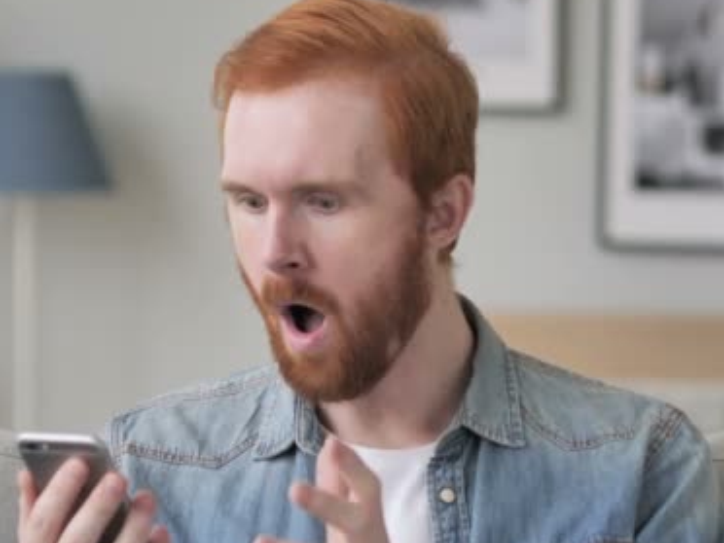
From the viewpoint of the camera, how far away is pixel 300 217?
168cm

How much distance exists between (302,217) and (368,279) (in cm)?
8

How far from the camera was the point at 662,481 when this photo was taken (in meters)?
1.77

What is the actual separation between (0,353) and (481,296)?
3.93 ft

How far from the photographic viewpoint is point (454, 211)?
1802 mm

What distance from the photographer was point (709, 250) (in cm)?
489

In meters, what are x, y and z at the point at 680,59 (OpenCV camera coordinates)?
(0.78, -0.52, 4.88)

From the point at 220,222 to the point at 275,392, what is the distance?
120 inches

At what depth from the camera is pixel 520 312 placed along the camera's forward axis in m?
4.88

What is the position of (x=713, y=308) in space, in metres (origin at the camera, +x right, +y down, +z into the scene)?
(0.87, 0.09, 4.91)

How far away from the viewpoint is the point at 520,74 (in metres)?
4.84

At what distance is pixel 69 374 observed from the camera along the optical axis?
4877 millimetres

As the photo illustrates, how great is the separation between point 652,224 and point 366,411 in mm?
3163

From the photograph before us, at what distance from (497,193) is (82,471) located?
11.4 ft

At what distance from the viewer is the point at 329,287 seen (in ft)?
5.54

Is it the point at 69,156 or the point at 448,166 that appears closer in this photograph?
the point at 448,166

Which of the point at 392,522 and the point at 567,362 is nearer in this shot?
the point at 392,522

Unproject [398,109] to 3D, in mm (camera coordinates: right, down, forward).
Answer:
(31, -140, 1706)

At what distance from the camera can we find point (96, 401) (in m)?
4.89

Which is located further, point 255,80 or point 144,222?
point 144,222

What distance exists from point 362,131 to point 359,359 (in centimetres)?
20
